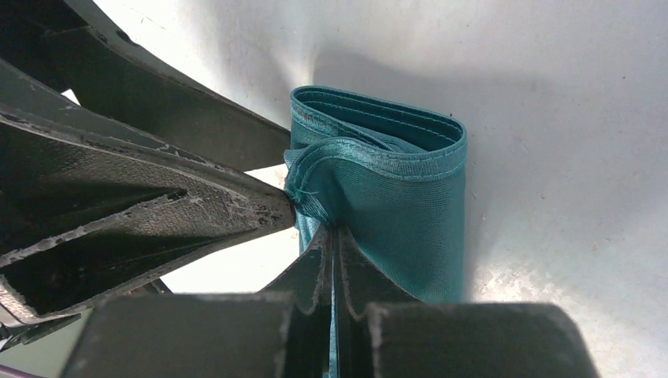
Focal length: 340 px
1. what depth is pixel 611,212 at
Roughly is fine. Write numbers in words.
Nine centimetres.
2. Pixel 33,136 — depth? Roughly is fine. Write numbers in words.
Nine centimetres.
3. What depth would a depth sensor at the camera report for pixel 360,87? Roughly is fine. Write numbers in words.
Thirteen centimetres.
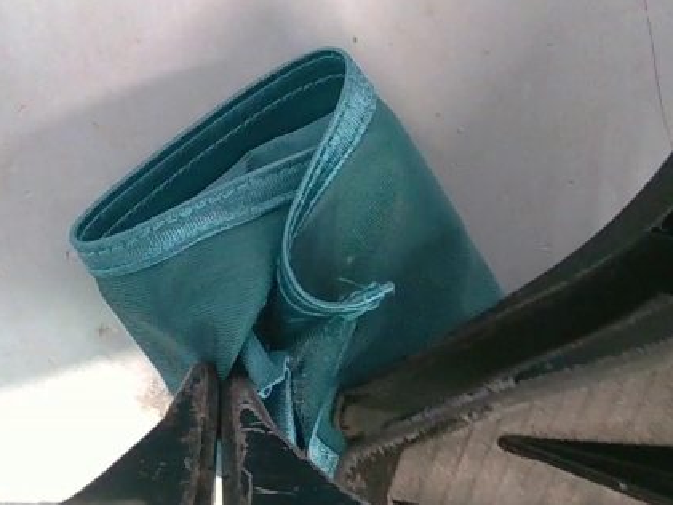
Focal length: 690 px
4. what depth is pixel 71,2 at
Roughly is fine. Write numbers in words.
Fourteen centimetres.
5. Pixel 87,301 — depth? Roughly is fine. Write numbers in words.
Fifteen centimetres.
6. What depth would a depth sensor at the camera report for pixel 600,216? Roughly is fine. Write numbers in words.
Twenty-one centimetres.
